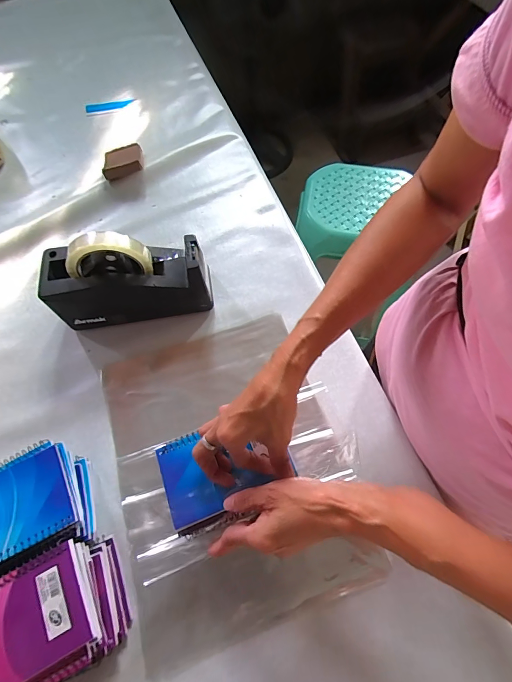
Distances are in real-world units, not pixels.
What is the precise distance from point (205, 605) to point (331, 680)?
0.14m

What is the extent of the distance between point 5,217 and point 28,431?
0.39 meters

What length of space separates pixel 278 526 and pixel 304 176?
191.7 centimetres

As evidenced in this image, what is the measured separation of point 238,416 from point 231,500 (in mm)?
94

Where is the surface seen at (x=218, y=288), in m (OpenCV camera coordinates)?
(-0.057, -0.080, 0.525)

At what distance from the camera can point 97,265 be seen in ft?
1.40

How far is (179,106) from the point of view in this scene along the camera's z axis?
28.31 inches

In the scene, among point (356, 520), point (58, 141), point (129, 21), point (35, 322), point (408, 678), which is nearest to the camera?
point (356, 520)

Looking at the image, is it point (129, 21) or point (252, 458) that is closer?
point (252, 458)

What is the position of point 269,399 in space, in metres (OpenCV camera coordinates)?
(0.011, 0.048, 0.286)

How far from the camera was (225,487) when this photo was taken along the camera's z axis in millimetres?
343

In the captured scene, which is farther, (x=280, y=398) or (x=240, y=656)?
(x=240, y=656)

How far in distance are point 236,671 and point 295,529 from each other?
0.611ft

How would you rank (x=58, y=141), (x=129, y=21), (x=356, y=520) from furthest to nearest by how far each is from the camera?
(x=129, y=21) → (x=58, y=141) → (x=356, y=520)

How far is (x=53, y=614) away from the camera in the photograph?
0.976 feet

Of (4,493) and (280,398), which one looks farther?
(4,493)

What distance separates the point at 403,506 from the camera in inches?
10.55

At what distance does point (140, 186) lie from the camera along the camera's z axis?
602mm

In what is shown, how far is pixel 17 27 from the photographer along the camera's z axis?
0.90 meters

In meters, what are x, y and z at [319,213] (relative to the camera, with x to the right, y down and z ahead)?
(0.167, -0.335, 0.905)

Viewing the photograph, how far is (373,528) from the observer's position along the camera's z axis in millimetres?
259

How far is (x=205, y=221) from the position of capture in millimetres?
581

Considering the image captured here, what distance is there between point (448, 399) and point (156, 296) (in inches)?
13.96
